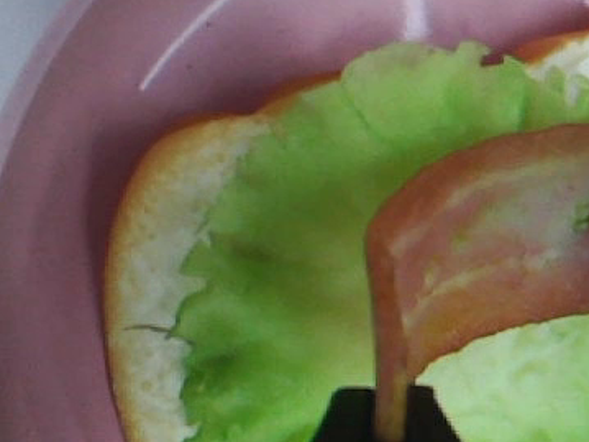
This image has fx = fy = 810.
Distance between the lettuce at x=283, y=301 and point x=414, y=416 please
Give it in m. ~0.054 meters
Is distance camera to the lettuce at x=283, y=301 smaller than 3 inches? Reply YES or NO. NO
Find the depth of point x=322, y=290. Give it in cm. ~15.7 centimeters
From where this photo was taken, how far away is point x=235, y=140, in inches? ~6.1 inches
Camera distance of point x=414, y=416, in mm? ~104 millimeters
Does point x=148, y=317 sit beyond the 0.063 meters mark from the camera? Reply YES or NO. YES
